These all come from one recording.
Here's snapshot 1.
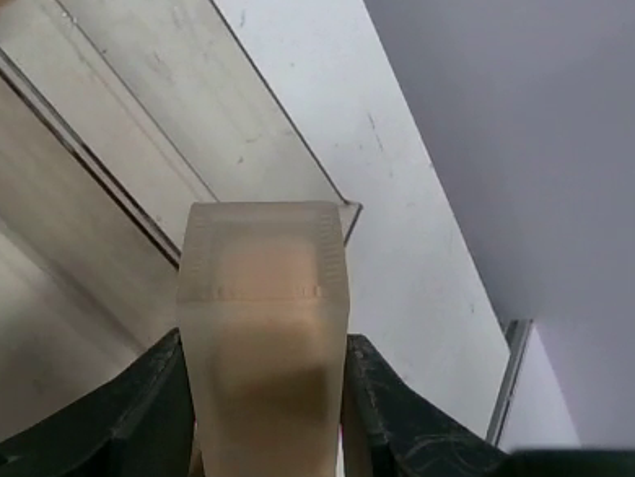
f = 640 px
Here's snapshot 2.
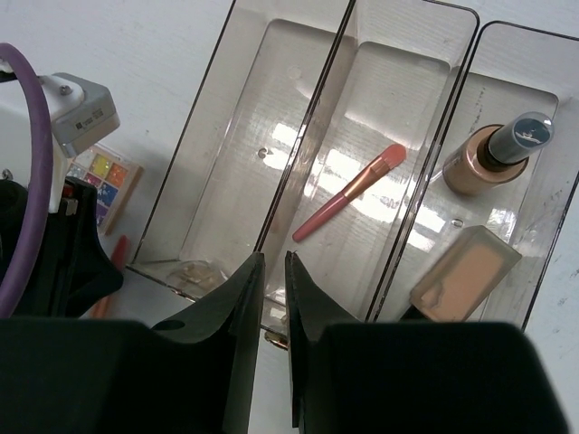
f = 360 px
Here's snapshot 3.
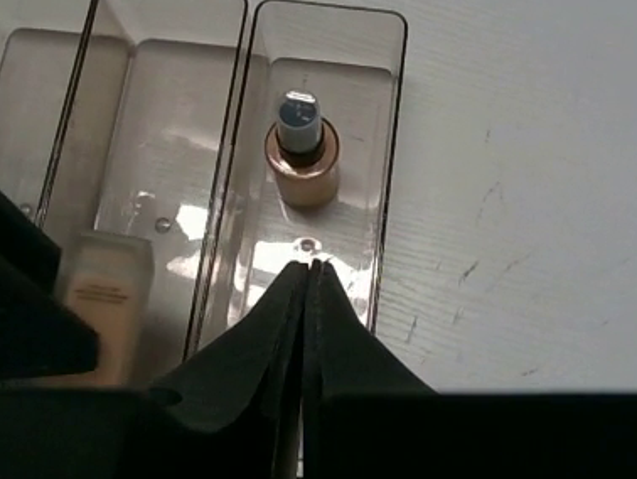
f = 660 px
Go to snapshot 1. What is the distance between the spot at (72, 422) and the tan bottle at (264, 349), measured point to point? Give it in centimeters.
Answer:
4.3
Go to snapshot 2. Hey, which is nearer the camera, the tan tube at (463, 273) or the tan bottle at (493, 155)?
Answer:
tan bottle
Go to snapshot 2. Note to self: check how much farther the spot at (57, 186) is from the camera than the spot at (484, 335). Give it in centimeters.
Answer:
14.8
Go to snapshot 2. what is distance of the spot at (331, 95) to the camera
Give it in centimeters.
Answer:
26.4
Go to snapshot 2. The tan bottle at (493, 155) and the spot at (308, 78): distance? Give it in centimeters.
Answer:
15.8
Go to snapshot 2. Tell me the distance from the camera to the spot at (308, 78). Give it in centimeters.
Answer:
28.9
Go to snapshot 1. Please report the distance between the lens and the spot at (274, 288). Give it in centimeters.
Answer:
11.9
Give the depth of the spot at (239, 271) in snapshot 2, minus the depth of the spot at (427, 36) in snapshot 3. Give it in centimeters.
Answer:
-26.7
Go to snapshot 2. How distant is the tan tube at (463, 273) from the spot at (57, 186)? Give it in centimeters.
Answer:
24.3
